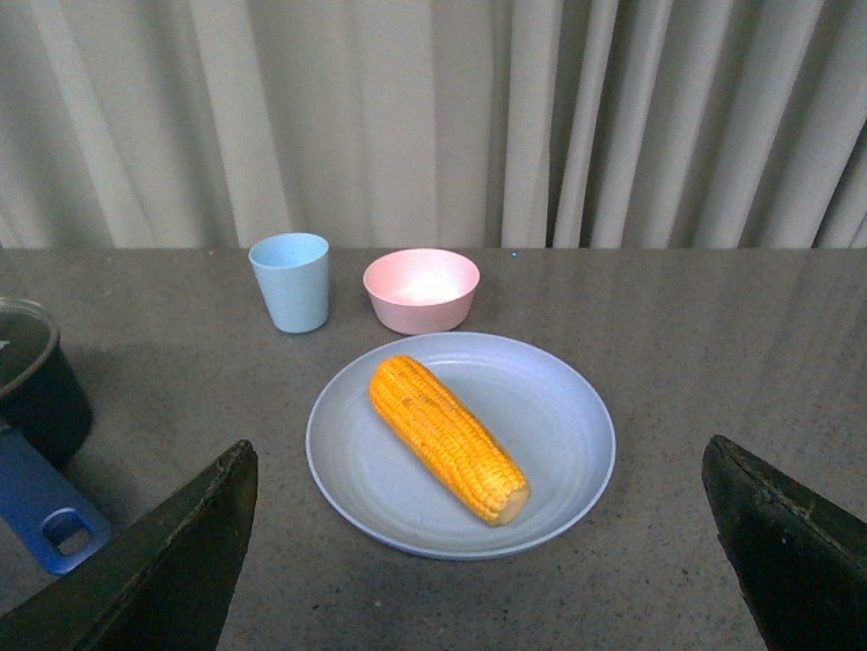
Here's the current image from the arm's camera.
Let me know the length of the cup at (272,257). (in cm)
around 10.2 centimetres
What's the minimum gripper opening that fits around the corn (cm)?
around 4.7 centimetres
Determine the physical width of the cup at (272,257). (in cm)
around 6.6 centimetres
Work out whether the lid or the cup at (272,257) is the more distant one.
the cup
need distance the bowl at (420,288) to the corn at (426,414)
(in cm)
around 24.3 centimetres
